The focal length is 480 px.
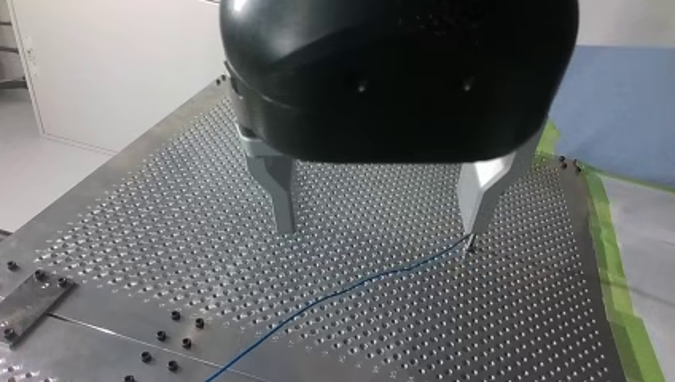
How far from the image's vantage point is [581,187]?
0.95 meters

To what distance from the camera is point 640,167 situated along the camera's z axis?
3.811 ft

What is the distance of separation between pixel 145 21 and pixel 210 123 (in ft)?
2.99

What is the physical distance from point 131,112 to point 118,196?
1274 millimetres

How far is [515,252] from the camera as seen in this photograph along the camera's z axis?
29.63 inches

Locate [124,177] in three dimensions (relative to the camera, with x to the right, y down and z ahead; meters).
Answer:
(-0.340, -0.045, 0.757)

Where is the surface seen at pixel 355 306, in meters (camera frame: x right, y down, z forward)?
(0.016, 0.127, 0.613)

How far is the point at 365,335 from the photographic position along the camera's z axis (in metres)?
0.58

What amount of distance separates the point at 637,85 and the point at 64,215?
114.3cm

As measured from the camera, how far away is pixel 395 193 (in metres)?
0.84

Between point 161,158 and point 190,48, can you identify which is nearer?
point 161,158

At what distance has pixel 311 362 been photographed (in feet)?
1.76

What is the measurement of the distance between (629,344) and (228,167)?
0.65m

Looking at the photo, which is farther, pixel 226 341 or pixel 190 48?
pixel 190 48

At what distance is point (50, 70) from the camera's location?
183.7 cm

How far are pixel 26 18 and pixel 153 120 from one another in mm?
555

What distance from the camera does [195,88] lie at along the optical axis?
170.8 centimetres

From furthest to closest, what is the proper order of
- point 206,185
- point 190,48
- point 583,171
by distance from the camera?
point 190,48
point 583,171
point 206,185

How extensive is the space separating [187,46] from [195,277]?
1.24m

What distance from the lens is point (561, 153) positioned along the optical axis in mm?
1193

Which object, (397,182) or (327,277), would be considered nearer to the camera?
(327,277)

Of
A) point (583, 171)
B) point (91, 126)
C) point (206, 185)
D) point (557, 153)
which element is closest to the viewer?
point (206, 185)

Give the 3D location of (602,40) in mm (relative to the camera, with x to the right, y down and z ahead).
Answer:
(561, -358, 1050)
